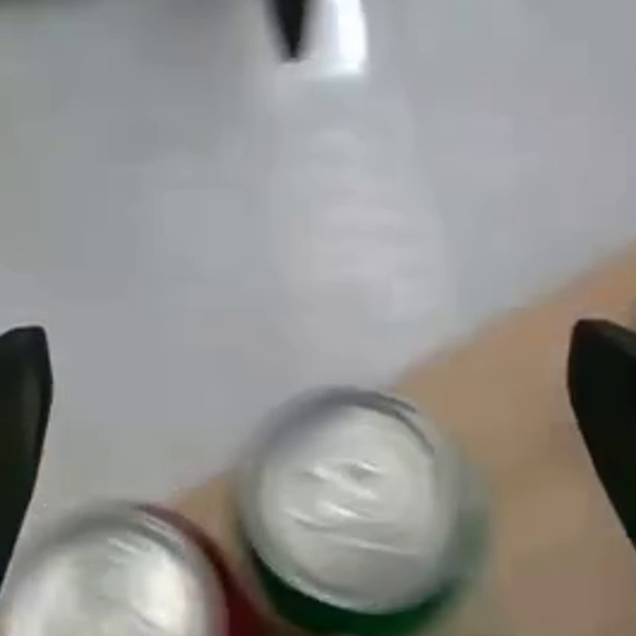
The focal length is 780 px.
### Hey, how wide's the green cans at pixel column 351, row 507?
60 millimeters

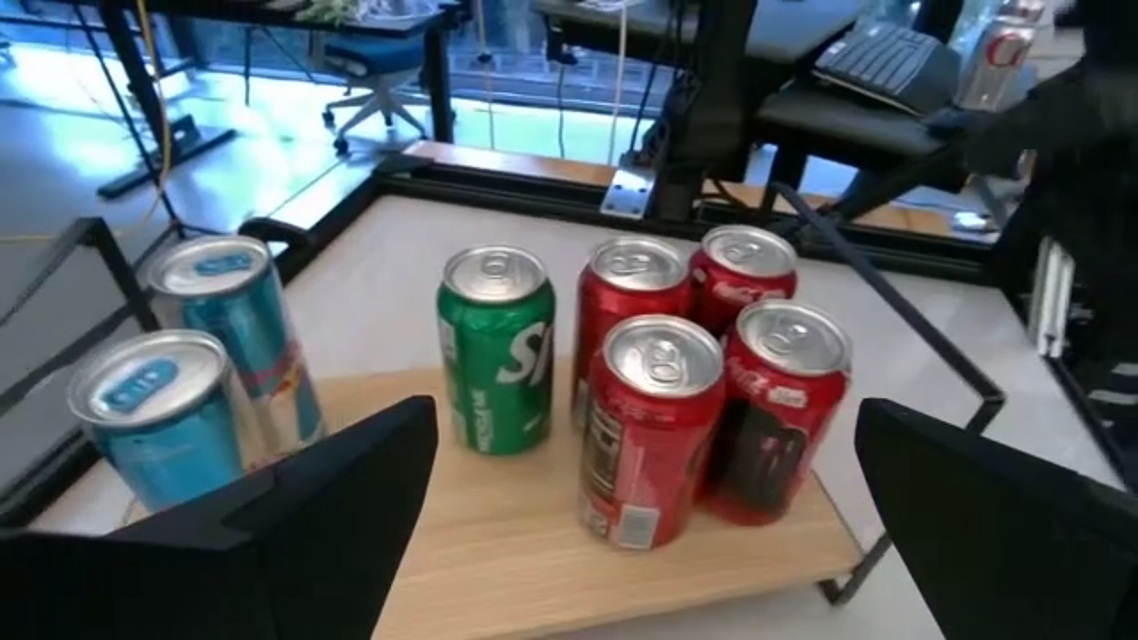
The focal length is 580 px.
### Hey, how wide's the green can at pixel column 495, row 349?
59 millimeters

